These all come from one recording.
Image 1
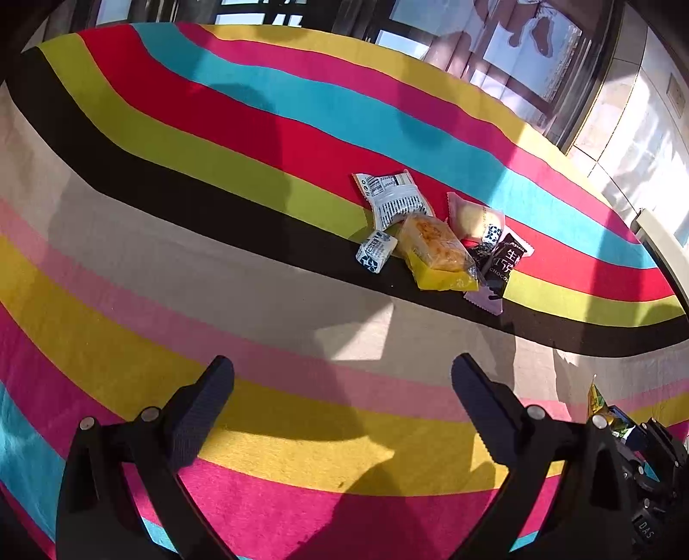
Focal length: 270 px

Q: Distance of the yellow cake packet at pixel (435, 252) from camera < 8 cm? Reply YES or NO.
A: NO
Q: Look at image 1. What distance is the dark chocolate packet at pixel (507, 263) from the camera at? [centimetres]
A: 21.3 cm.
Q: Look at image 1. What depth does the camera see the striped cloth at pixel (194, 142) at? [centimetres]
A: About 18.2 cm.
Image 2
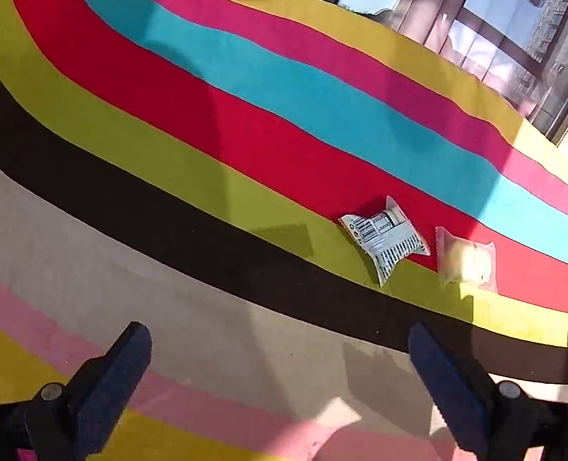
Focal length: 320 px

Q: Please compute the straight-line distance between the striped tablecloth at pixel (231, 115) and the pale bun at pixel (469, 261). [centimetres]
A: My estimate is 23.9 cm.
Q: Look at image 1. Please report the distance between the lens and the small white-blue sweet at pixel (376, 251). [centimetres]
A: About 18.8 cm from the camera.
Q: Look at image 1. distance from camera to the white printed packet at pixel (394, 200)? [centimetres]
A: It's about 21.5 cm away.
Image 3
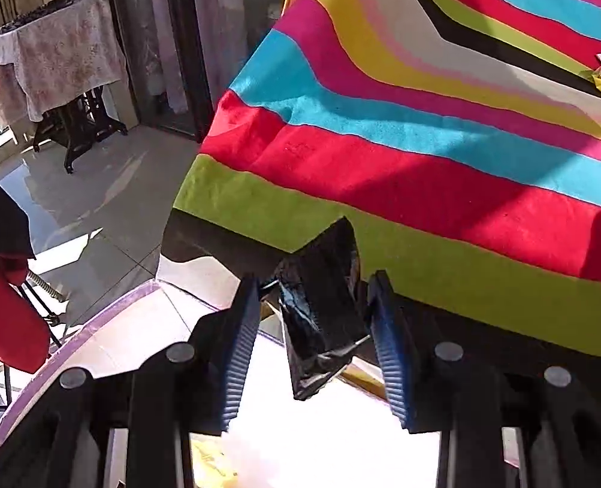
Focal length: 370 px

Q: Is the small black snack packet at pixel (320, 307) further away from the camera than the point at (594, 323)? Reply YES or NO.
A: NO
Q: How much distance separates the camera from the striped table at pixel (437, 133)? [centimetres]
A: 24.2 cm or so.
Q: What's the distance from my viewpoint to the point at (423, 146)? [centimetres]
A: 23.1 cm or so.
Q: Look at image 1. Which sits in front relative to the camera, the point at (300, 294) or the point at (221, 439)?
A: The point at (221, 439) is nearer.
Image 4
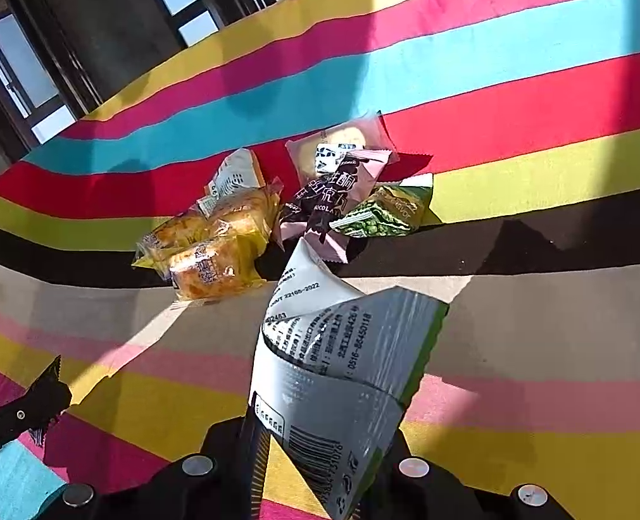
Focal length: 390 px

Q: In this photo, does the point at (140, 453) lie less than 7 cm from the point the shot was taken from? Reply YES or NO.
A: NO
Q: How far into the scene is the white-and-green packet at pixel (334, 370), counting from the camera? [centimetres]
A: The camera is 7.6 cm from the white-and-green packet at pixel (334, 370).
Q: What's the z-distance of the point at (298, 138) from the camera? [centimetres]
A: Close to 32.8 cm.
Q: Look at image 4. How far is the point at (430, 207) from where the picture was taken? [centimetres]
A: Roughly 23.6 cm.
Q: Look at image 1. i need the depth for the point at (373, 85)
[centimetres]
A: Approximately 23.3 cm.
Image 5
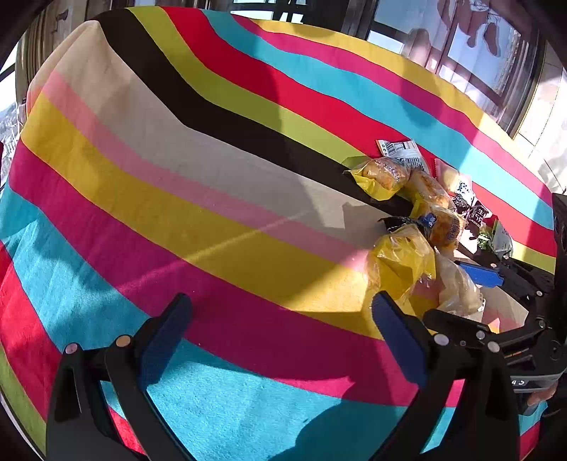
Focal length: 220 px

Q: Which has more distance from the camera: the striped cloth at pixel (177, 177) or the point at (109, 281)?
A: The striped cloth at pixel (177, 177), I'd say.
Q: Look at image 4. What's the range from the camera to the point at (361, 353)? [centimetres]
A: The point at (361, 353) sits about 7.3 cm away.
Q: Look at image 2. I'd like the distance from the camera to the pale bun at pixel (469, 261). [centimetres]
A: Roughly 24.5 cm from the viewpoint.
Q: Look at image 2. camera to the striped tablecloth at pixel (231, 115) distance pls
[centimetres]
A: 24.0 cm.
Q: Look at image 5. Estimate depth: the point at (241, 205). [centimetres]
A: The depth is 17.0 cm.
